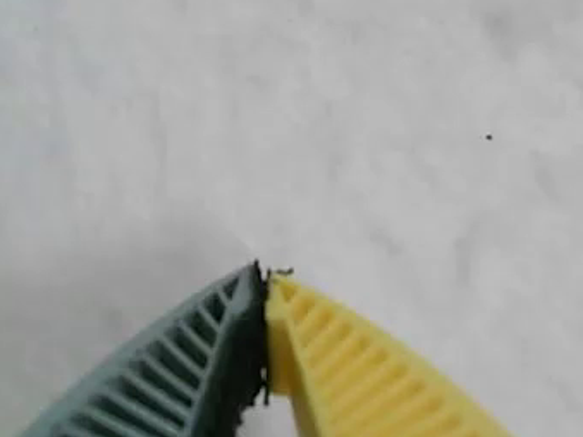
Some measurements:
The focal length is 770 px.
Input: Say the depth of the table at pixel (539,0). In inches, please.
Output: Roughly 5.7 in
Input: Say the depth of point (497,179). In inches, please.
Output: Roughly 5.6 in
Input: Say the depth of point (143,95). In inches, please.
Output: Roughly 6.1 in
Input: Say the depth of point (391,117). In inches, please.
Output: Roughly 5.8 in
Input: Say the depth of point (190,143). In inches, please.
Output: Roughly 6.0 in
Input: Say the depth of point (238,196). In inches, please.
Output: Roughly 5.9 in
